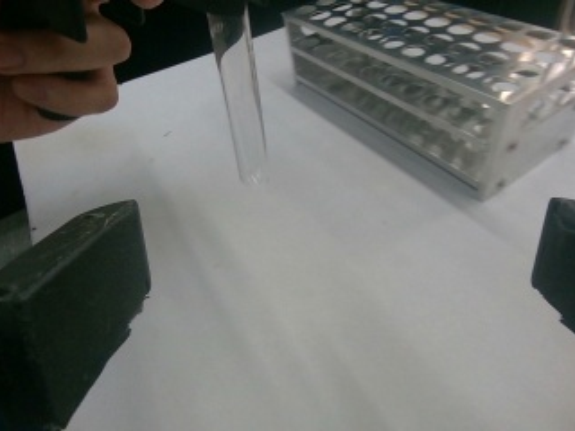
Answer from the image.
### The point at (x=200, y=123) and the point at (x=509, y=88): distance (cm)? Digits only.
27.1

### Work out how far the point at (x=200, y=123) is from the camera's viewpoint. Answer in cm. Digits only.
38.5

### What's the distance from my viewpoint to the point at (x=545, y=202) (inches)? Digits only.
9.7

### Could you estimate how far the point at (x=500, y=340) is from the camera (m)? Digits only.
0.189

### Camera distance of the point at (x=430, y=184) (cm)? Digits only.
27.6

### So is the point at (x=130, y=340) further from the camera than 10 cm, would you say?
yes

